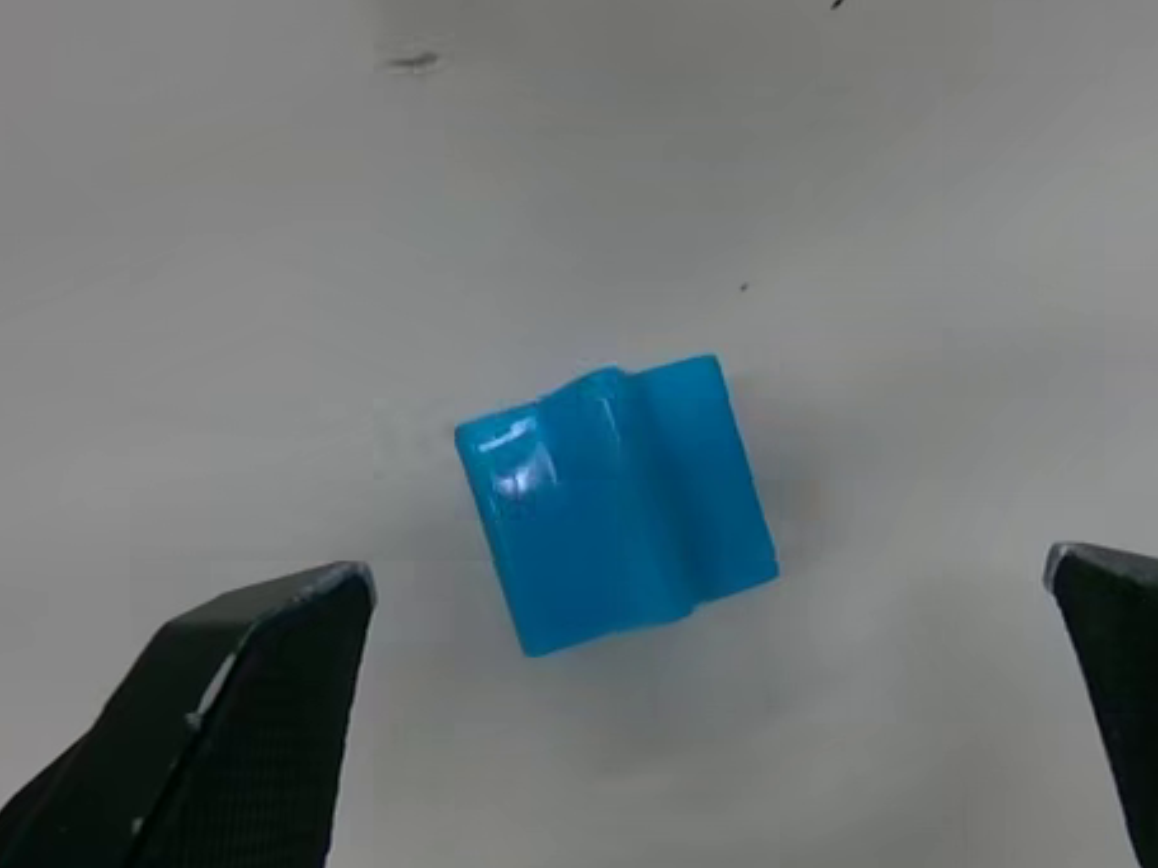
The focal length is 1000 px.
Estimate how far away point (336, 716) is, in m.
0.092
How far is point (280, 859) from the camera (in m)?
0.076
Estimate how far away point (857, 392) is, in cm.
14.2
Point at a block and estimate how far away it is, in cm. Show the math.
Location: (618, 501)
Edge pixels: (489, 542), (748, 460)
Apparent size = √((748 - 489)² + (542 - 460)²) = 272 px
True size ≈ 3.2 cm
Distance from the camera = focal length · true size / apparent size = 1000 · 3.2 / 272 = 11.8 cm
